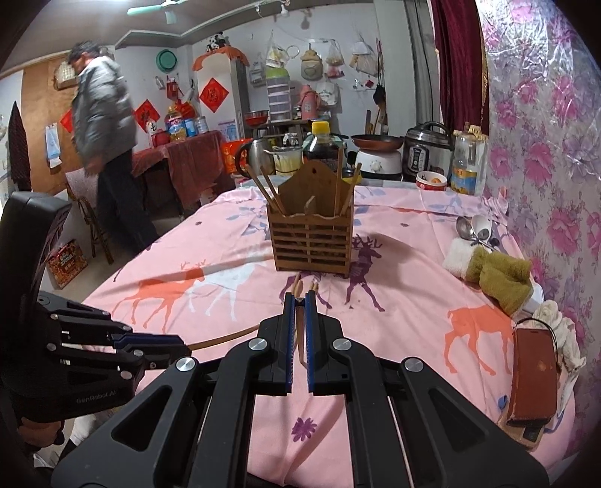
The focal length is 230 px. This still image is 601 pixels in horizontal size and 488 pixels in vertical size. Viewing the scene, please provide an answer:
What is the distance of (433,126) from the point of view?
922mm

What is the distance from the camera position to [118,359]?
0.09 metres

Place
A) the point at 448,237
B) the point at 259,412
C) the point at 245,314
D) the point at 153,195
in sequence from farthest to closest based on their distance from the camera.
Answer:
the point at 153,195 → the point at 448,237 → the point at 245,314 → the point at 259,412

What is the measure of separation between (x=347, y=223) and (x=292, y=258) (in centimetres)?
12.7

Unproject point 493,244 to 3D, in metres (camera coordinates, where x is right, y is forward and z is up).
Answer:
(0.481, 0.428, -0.010)

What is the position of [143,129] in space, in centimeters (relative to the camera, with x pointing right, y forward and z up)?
(-189.1, 207.1, 133.5)

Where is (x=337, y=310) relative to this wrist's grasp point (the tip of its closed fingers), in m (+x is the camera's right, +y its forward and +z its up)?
(0.057, 0.221, -0.074)

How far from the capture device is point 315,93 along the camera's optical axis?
6.400 feet

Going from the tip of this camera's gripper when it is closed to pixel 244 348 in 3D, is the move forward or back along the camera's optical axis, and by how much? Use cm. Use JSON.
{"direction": "back", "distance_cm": 5.5}

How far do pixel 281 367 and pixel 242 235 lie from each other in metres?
0.53

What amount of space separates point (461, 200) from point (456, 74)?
2.236 ft

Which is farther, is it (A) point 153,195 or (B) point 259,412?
(A) point 153,195

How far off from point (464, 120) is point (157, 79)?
10.678 ft

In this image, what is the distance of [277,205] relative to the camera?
400mm

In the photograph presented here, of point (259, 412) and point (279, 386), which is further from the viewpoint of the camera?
point (259, 412)

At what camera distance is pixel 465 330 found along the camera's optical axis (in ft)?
0.86

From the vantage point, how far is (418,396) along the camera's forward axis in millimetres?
50

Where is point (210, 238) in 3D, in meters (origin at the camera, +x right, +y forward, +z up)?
(-0.241, 0.585, 0.004)

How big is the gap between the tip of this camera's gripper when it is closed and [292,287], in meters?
0.28

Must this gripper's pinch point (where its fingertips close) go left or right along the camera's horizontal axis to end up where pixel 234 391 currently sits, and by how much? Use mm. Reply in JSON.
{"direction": "left", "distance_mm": 20}

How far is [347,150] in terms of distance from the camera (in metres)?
1.05

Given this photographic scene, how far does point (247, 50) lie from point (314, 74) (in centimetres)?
96.3

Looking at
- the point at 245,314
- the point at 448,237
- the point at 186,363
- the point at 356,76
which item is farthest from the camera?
the point at 356,76

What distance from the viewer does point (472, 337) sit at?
249mm

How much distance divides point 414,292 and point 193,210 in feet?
7.22

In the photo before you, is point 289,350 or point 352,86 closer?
point 289,350

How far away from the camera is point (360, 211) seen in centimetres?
62.7
